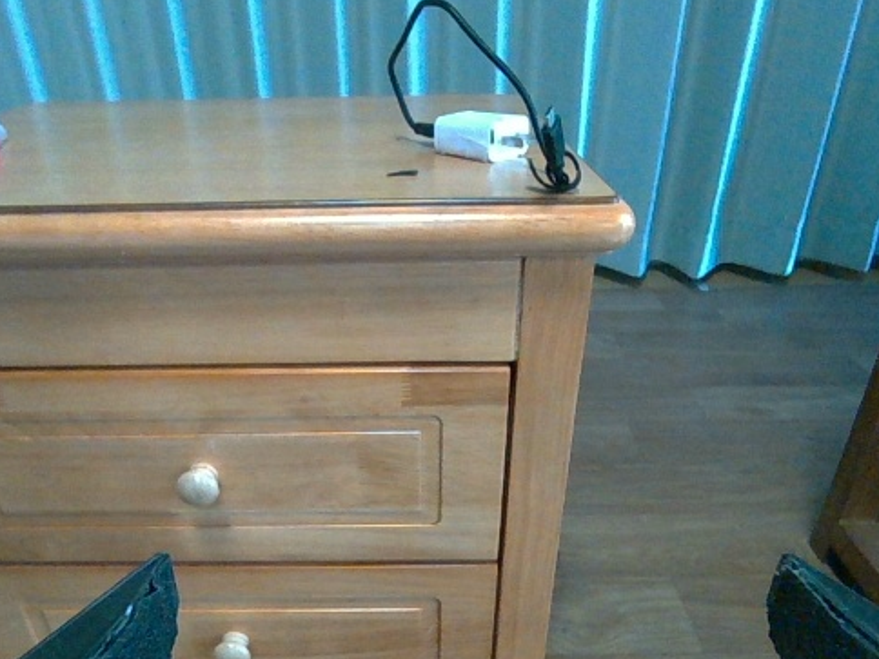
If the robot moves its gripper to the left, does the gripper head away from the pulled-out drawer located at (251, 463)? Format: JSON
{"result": false}

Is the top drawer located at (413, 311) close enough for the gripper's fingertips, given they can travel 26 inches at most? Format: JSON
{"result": true}

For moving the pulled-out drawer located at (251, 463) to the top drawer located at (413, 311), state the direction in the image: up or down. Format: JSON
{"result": "up"}

